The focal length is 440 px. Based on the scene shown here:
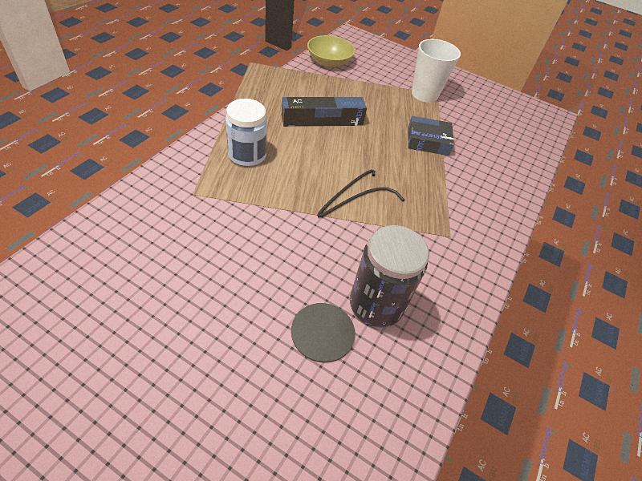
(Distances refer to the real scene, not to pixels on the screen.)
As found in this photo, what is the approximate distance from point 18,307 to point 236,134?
0.412 m

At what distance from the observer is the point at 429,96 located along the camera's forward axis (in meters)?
1.003

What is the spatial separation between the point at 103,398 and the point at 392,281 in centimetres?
37.7

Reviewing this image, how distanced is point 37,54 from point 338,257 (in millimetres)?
2384

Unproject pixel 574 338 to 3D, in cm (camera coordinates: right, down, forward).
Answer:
(100.7, 39.1, 175.7)

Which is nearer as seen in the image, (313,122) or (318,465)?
(318,465)

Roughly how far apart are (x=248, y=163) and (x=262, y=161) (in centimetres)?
2.8

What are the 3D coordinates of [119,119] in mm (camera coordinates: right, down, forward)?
(-1042, -624, 2282)

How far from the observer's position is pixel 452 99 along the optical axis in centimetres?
103.9

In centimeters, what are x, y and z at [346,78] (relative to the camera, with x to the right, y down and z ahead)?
(6.0, -38.5, 104.6)

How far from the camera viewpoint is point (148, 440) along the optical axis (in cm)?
51.1

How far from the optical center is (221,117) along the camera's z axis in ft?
2.955

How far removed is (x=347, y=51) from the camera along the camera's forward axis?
108.6 cm

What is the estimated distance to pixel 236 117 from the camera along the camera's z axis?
73.9cm

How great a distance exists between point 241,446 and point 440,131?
0.689 meters

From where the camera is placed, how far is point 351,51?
1072mm

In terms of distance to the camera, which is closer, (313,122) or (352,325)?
(352,325)

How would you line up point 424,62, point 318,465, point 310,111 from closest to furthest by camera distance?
point 318,465
point 310,111
point 424,62

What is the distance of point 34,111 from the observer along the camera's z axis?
224.7 cm

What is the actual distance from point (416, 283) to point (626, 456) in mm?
1465

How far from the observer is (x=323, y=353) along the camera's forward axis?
0.599m

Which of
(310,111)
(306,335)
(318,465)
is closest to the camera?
(318,465)
